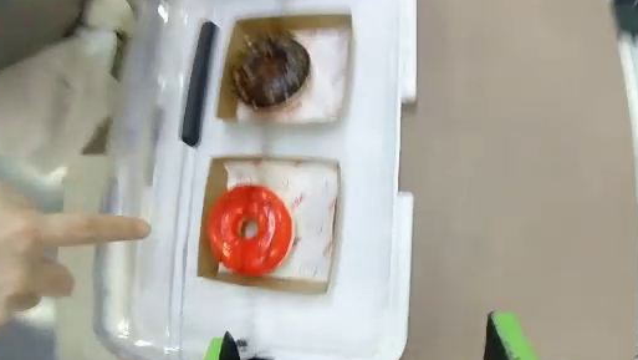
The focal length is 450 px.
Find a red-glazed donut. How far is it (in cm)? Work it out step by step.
Pixel: (249, 203)
Opposite edges: (250, 186), (250, 275)
Span in the image = 275 − 186 = 89 px
Real span ≈ 9.1 cm
Depth = focal length × real span ÷ span in the image = 450 × 9.1 ÷ 89 = 46.0 cm
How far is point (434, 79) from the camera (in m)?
0.461
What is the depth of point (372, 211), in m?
0.447
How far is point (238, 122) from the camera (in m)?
0.489
